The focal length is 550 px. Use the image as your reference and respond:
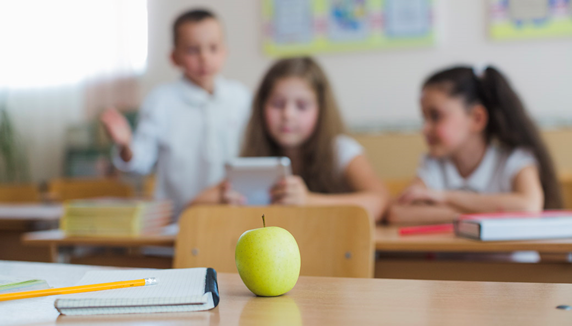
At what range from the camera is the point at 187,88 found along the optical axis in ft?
8.07

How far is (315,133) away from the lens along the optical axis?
2.02 metres

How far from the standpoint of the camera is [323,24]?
3340mm

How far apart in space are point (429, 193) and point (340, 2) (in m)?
1.90

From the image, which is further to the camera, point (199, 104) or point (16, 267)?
point (199, 104)

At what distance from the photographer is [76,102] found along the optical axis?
4199mm

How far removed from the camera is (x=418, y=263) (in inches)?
57.6

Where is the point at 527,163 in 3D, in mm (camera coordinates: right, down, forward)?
(804, 1, 1819)

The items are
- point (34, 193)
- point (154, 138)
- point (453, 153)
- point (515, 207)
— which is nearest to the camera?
point (515, 207)

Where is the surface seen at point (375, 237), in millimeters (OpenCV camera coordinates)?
(223, 187, 1361)

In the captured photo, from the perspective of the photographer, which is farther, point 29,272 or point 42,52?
point 42,52

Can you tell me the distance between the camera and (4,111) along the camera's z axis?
4.25 m

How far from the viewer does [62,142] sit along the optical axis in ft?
14.0

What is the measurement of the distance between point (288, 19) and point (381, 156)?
106 cm

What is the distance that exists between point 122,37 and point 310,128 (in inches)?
100.0

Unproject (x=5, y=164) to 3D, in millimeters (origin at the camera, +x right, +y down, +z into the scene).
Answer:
(-2185, 14, 4258)

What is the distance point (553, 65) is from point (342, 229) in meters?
2.43

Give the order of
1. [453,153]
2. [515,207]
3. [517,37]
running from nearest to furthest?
1. [515,207]
2. [453,153]
3. [517,37]

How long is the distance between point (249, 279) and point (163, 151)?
1.88 m

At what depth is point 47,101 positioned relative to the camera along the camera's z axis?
4273 mm

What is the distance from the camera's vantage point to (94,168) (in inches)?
158

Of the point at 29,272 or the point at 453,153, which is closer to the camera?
the point at 29,272

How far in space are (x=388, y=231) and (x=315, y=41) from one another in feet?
6.82
